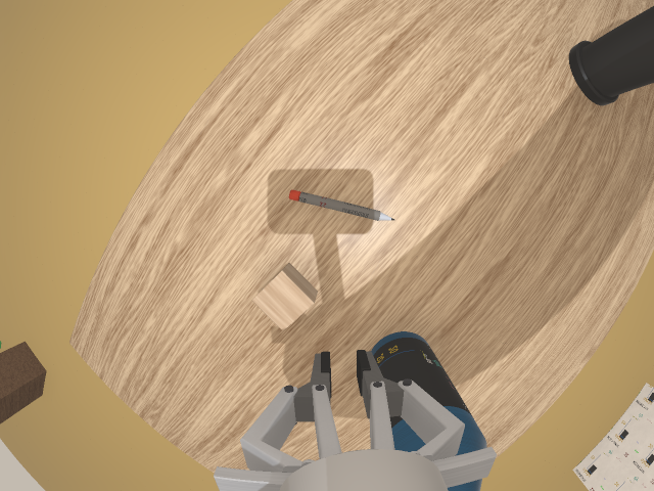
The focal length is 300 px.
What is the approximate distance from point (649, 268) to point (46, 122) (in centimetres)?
334.1

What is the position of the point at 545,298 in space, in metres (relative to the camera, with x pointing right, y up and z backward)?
(0.254, -0.061, -0.281)

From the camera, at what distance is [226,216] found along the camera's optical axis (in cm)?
28.7

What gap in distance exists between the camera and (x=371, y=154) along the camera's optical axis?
0.897ft

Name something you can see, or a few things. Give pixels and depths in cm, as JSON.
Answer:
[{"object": "pen", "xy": [338, 206], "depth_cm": 27.1}, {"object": "cube", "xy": [286, 297], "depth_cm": 25.3}]

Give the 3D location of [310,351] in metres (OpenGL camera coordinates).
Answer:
(-0.018, -0.110, -0.300)

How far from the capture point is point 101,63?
3.139 feet

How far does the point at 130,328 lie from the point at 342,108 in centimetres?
35.5

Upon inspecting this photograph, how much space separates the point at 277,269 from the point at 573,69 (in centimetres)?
43.8

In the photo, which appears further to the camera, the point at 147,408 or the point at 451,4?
the point at 147,408

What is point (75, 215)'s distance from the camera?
1.047 metres

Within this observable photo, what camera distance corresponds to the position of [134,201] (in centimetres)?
29.0

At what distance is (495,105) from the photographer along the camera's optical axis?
0.260 m

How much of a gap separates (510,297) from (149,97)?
1327 mm

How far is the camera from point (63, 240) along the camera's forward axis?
106.7cm

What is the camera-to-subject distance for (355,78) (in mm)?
265

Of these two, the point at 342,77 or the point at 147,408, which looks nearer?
the point at 342,77
